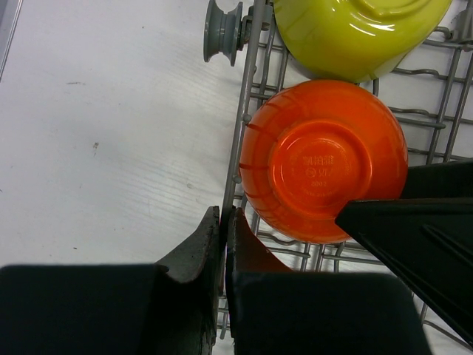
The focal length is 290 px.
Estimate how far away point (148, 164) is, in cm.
22.3
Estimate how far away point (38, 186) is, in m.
0.225
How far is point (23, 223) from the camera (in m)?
0.230
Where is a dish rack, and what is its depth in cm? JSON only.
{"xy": [304, 257], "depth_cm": 23.2}
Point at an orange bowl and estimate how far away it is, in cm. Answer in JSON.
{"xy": [324, 144], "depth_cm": 14.6}
